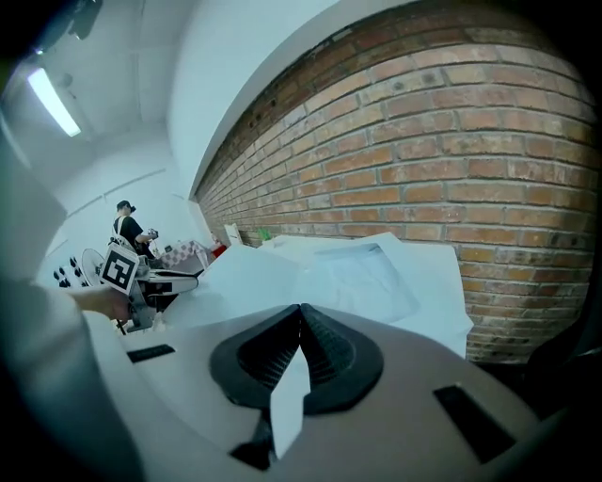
| farthest of pixel [371, 216] and pixel [184, 218] | Pixel [184, 218] |
| pixel [311, 215] vs pixel [262, 178] farther | Pixel [262, 178] |
| nearer of pixel [213, 169] and pixel [362, 162] | Pixel [362, 162] |
| pixel [244, 195] distance to camera | 0.95 m |
